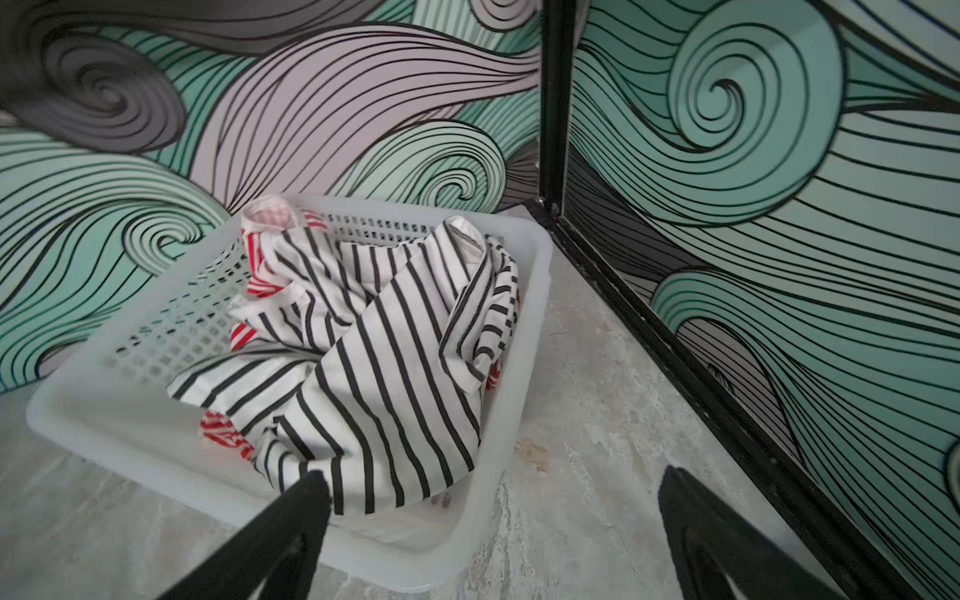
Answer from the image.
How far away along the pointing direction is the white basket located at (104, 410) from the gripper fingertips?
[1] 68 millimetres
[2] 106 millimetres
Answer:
2
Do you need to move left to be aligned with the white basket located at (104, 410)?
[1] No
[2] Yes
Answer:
2
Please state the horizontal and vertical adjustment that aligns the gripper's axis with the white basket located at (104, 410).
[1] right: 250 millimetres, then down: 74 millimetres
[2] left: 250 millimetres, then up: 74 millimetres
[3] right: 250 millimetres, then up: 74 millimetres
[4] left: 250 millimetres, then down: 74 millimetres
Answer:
4
